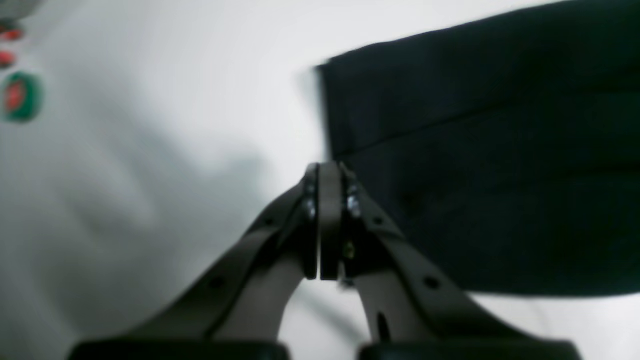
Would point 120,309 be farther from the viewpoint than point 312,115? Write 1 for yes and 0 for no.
1
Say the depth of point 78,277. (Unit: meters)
0.283 m
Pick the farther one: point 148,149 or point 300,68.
point 148,149
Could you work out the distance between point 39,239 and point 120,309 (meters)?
0.129 m
